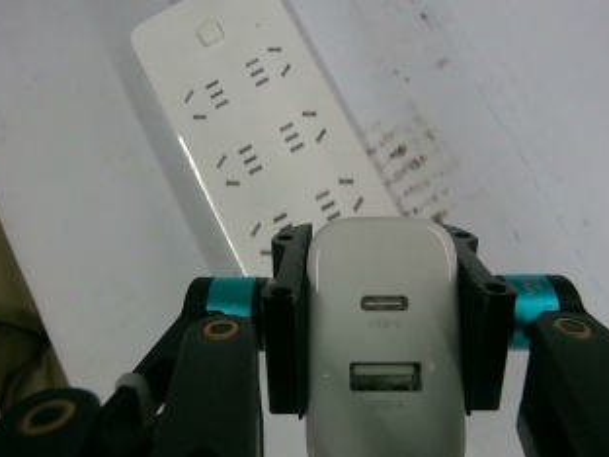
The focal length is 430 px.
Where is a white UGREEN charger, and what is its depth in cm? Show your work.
Pixel: (385, 415)
Endpoints: (311, 343), (457, 343)
Span in pixels = 457 - 311 = 146 px
Real span ~ 2.9 cm
Depth = focal length * real span / span in pixels = 430 * 2.9 / 146 = 8.5 cm
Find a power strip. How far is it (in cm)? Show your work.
Pixel: (272, 149)
Endpoints: (187, 160), (329, 87)
Span in pixels = sqrt((329 - 187)**2 + (160 - 87)**2) = 160 px
Real span ~ 8.7 cm
Depth = focal length * real span / span in pixels = 430 * 8.7 / 160 = 23.4 cm
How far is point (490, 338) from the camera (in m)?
0.08
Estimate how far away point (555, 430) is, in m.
0.06
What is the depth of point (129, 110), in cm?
26.6
